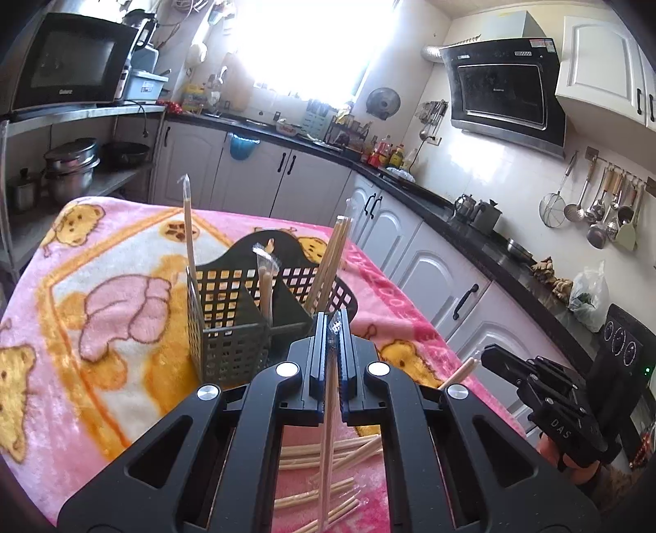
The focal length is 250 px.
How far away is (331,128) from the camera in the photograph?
71.97 inches

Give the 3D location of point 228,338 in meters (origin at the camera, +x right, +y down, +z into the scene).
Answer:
(-0.084, 0.066, 0.198)

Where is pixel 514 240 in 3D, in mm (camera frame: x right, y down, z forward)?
(925, -106, 996)

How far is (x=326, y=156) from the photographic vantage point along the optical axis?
58.28 inches

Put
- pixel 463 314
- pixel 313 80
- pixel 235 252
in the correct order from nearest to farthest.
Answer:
pixel 235 252
pixel 463 314
pixel 313 80

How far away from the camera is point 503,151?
3.545 feet

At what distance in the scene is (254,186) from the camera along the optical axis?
1471mm

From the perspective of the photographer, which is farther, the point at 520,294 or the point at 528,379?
the point at 520,294

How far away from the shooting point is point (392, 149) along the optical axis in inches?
79.69

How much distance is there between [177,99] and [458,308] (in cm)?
208.9

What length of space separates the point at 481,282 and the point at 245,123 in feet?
5.56

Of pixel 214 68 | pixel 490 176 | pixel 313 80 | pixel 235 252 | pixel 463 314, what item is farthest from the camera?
pixel 313 80

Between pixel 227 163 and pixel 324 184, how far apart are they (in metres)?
0.62

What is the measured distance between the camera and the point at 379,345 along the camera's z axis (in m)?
0.41

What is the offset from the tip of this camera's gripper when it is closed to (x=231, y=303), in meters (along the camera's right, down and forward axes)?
(-0.108, 0.012, 0.139)

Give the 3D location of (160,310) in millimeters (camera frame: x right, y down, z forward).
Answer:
(-228, 68, 287)

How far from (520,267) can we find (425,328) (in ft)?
1.80

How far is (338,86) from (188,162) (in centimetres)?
138.3

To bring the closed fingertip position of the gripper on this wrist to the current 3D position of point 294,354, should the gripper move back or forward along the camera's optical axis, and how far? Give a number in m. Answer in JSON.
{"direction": "back", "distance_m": 0.039}

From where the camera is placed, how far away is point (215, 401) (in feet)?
0.20

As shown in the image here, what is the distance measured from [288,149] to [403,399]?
5.051ft

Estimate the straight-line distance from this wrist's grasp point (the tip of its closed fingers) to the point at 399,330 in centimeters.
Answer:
35.9

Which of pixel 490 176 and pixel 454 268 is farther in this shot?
pixel 490 176

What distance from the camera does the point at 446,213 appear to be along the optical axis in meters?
1.03

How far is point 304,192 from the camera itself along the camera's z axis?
157.6 cm

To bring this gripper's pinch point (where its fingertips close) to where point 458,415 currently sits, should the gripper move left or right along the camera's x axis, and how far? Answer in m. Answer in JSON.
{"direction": "right", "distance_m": 0.037}

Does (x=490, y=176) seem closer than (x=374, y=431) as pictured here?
No
